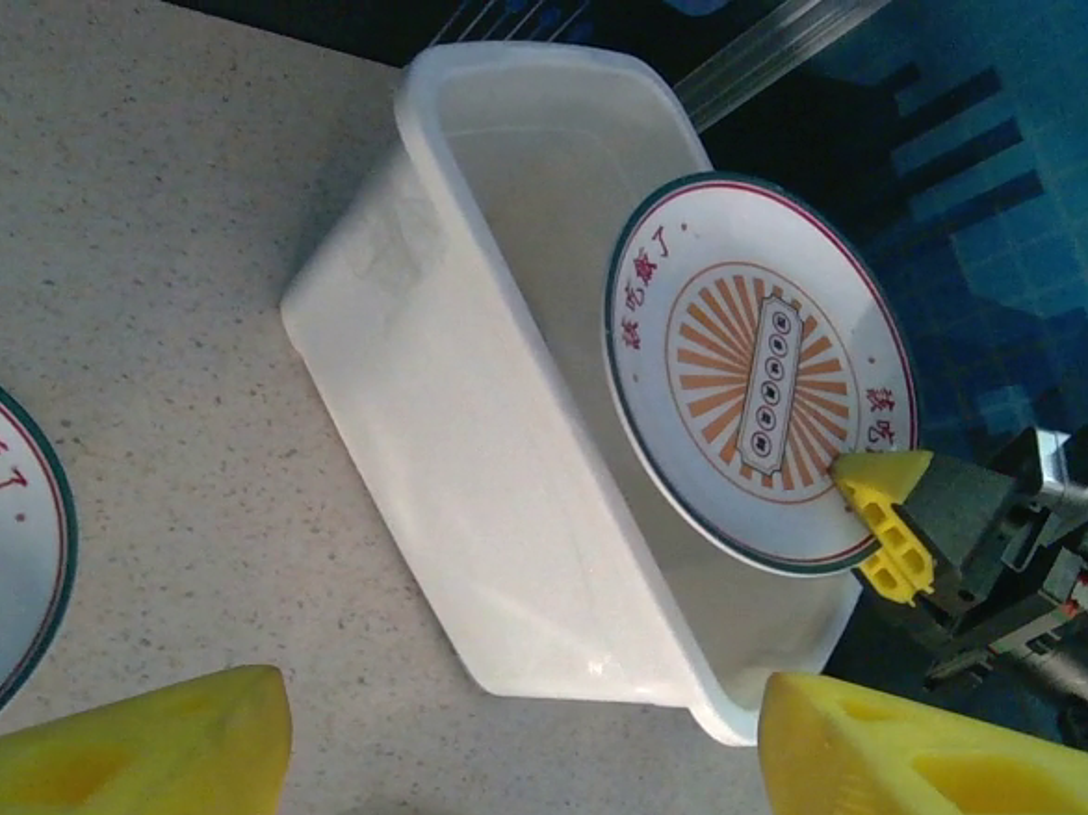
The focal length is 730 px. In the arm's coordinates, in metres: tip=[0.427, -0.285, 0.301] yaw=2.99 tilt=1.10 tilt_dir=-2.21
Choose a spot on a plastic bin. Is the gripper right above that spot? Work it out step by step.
Plastic bin: at (476, 463)
Spot straight below the gripper: (40, 750)
Offset right in the picture ≈ 0.123 m
Offset up in the picture ≈ 0.125 m
Picture right, in the arm's axes = (cos(yaw), sin(yaw)) = (cos(2.99), sin(2.99)) = (-0.989, 0.151)
Picture up, in the arm's axes = (-sin(yaw), cos(yaw)) = (-0.151, -0.989)
Move = offset right × picture right + offset up × picture up = 0.123 × (-0.989, 0.151) + 0.125 × (-0.151, -0.989) = (-0.141, -0.105) m
New position = tip + move = (0.427, -0.285) + (-0.141, -0.105) = (0.286, -0.390) m
Distance to move = √((-0.141)² + (-0.105)²) = 0.176 m
Lined up (within 0.02 m)? 0.176 ≥ 0.02, so no
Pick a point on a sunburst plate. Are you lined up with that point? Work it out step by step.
Sunburst plate: at (754, 370)
Spot straight below the gripper: (40, 750)
Offset right in the picture ≈ 0.194 m
Offset up in the picture ≈ 0.157 m
Picture right, in the arm's axes = (cos(yaw), sin(yaw)) = (cos(2.99), sin(2.99)) = (-0.989, 0.151)
Picture up, in the arm's axes = (-sin(yaw), cos(yaw)) = (-0.151, -0.989)
Move = offset right × picture right + offset up × picture up = 0.194 × (-0.989, 0.151) + 0.157 × (-0.151, -0.989) = (-0.216, -0.126) m
New position = tip + move = (0.427, -0.285) + (-0.216, -0.126) = (0.211, -0.411) m
Distance to move = √((-0.216)² + (-0.126)²) = 0.250 m
Lined up (within 0.02 m)? 0.250 ≥ 0.02, so no
